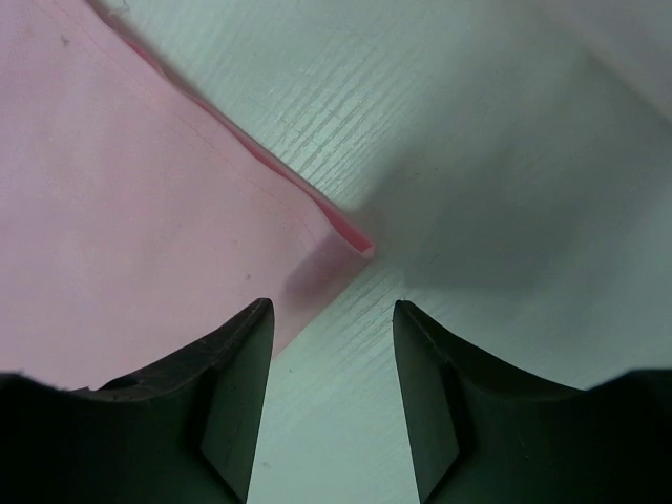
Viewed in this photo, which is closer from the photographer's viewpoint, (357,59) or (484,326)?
(357,59)

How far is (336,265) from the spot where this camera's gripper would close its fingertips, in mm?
19

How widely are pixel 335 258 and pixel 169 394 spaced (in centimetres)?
10.3

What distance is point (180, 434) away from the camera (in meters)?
0.06

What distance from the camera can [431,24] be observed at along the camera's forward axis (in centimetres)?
12.8

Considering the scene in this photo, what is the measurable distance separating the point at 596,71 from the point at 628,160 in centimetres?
2.9

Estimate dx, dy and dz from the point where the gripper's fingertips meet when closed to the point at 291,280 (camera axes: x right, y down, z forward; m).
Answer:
(-0.014, -0.006, 0.021)

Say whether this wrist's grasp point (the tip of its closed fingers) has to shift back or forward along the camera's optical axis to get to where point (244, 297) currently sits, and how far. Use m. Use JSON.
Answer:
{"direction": "forward", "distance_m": 0.029}

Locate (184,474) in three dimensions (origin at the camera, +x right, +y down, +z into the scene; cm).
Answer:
(-2.4, 3.7, 6.7)

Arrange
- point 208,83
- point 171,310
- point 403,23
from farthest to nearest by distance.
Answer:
point 171,310 → point 208,83 → point 403,23

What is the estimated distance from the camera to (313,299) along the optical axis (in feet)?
0.56

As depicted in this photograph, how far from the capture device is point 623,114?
0.12m

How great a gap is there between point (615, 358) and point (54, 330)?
256 millimetres

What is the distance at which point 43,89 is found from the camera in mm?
167

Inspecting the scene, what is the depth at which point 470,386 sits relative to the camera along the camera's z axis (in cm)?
6.8

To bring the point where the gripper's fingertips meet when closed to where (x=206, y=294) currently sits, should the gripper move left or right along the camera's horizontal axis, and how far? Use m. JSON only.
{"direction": "left", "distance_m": 0.053}

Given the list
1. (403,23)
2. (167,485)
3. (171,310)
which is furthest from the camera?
(171,310)

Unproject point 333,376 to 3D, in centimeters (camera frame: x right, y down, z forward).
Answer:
(0.0, 5.5, 18.2)

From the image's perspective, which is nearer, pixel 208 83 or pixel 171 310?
pixel 208 83

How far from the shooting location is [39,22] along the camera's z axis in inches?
6.20

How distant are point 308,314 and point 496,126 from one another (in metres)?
0.10

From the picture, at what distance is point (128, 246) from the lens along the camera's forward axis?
0.18 meters

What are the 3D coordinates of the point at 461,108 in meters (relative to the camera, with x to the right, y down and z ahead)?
(0.042, -0.046, 0.134)

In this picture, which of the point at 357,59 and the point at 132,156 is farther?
the point at 132,156

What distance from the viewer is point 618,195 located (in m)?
0.13

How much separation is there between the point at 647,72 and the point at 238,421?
0.15 meters
